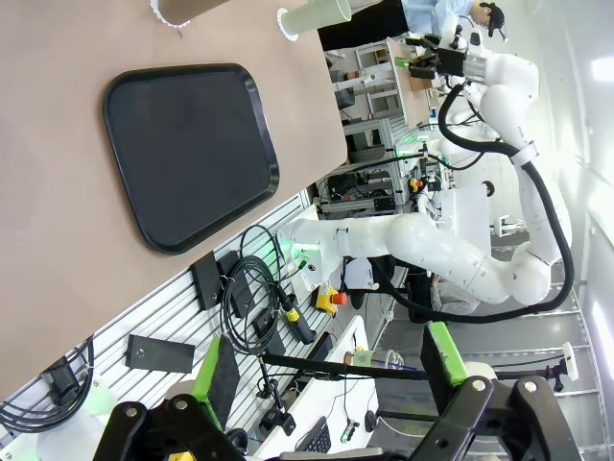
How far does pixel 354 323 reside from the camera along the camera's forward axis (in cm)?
120.2

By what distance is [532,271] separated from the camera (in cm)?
66.1

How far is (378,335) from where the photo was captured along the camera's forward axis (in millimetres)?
3922

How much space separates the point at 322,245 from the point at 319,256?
0.122ft

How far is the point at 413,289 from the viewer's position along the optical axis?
9.699 feet

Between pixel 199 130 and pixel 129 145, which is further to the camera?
pixel 199 130

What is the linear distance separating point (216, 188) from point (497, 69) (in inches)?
24.14

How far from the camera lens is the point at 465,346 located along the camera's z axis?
3.42 meters

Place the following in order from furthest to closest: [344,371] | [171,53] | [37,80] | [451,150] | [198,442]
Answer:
[451,150]
[344,371]
[171,53]
[37,80]
[198,442]

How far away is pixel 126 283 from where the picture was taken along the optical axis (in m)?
0.40

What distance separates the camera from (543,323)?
3.25 metres

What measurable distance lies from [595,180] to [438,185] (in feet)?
8.41

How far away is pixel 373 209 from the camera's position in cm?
258.7

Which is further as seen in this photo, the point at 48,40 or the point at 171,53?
the point at 171,53

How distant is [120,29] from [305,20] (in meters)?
0.50

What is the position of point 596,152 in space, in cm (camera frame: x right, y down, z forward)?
(347.6, -96.0, 301.1)

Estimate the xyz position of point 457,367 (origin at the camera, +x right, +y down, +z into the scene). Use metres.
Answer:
(0.049, 0.043, 0.098)
